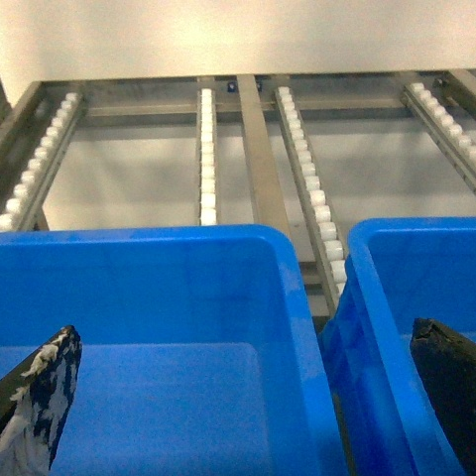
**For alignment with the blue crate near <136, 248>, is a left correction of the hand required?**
Yes

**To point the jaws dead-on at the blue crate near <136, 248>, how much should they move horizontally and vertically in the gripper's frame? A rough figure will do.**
Left by 7 centimetres / down by 9 centimetres

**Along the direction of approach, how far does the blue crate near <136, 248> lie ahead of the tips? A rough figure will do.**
About 20 centimetres

